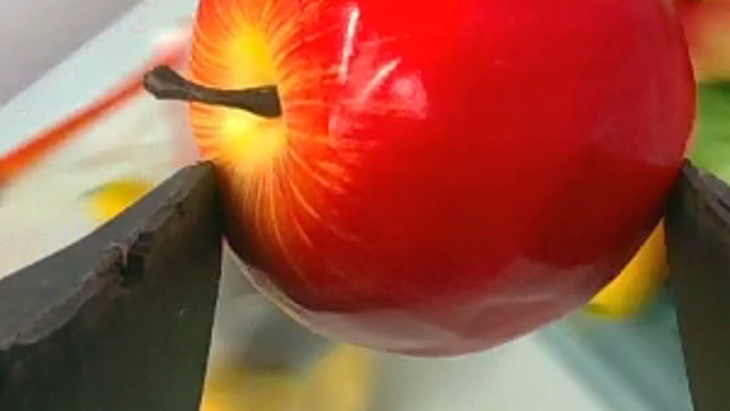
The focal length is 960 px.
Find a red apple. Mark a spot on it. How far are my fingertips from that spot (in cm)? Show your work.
Where the fingertips would meet: at (448, 184), depth ≈ 14.9 cm
Red apple: at (446, 81), depth ≈ 11.4 cm
Forward = object depth - fingertip depth = 11.4 - 14.9 = -3.5 cm
Right of the fingertips ≈ 0.0 cm
Down from the fingertips ≈ -1.6 cm
Total distance = √(forward² + right² + down²) = √((-3.5)² + 0.0² + (-1.6)²) = 3.8 cm
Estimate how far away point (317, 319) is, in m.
0.13
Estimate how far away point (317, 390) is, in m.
0.43
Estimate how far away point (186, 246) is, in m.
0.12
